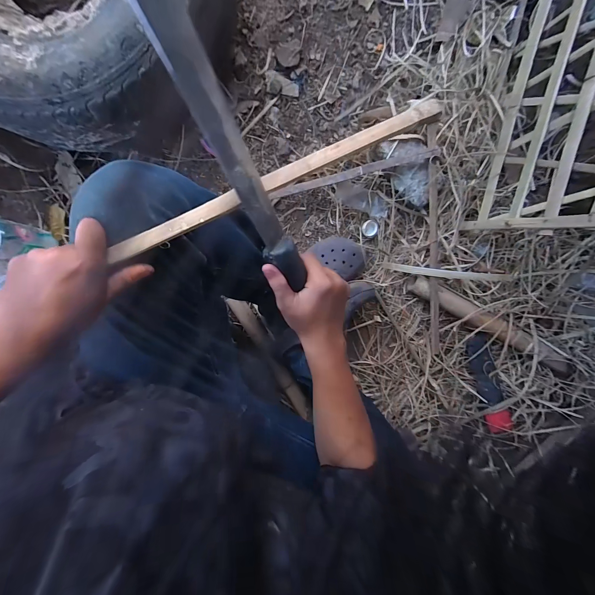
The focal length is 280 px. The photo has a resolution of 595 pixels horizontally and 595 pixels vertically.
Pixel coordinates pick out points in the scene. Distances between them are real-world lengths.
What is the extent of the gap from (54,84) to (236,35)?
372 millimetres

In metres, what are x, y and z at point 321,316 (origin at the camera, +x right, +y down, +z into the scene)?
(0.027, 0.022, 0.327)

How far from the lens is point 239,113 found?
0.612 m

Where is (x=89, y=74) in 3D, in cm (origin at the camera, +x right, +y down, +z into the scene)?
(-29.8, -31.9, 40.6)

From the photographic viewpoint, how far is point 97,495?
178 mm

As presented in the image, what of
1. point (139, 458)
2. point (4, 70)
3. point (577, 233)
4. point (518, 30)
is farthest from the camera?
point (577, 233)

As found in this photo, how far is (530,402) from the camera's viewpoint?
0.749 metres

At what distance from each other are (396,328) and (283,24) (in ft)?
2.352

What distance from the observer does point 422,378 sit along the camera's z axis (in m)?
0.732

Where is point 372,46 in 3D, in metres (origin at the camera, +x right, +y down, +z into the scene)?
(0.161, -0.538, 0.606)

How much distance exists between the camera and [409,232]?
0.693 meters

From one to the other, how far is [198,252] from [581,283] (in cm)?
85.2

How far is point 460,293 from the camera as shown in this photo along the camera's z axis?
0.705m

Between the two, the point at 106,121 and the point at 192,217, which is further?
the point at 106,121

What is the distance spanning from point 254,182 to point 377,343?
578mm

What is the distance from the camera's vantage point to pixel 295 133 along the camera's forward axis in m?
0.630

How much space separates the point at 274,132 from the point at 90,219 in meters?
0.482

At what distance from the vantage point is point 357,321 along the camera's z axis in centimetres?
72.8

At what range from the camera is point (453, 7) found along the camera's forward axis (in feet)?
1.925

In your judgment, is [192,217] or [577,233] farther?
[577,233]

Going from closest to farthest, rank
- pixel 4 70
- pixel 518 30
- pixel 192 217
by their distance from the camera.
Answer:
1. pixel 192 217
2. pixel 4 70
3. pixel 518 30

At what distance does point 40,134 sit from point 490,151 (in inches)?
33.68

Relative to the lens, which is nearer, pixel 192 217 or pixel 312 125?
pixel 192 217
